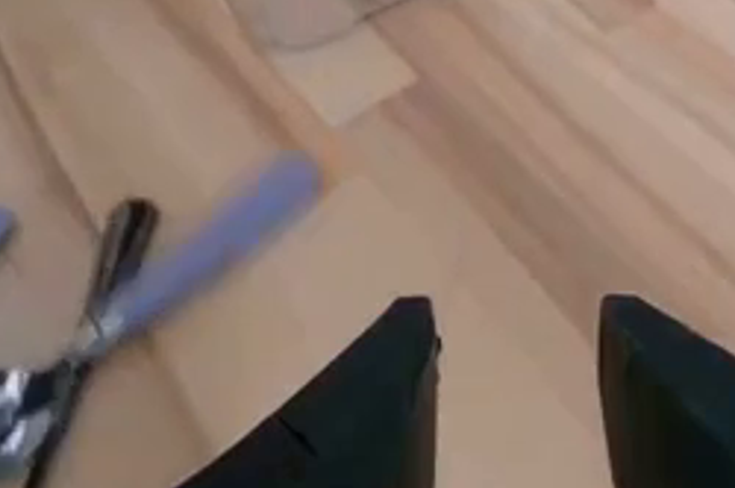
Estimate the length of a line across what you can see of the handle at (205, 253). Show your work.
True size ~ 10.7 cm
Endpoints: (78, 357), (315, 165)
Size in pixels = sqrt((315 - 78)**2 + (357 - 165)**2) = 305 px
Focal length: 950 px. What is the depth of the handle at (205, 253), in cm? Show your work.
Distance = focal length * true size / size in pixels = 950 * 10.7 / 305 = 33.3 cm
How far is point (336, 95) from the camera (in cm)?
38.5
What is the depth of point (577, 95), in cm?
36.5
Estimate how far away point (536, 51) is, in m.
0.383
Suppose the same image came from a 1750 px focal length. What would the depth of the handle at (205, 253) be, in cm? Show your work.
Distance = focal length * true size / size in pixels = 1750 * 10.7 / 305 = 61.4 cm
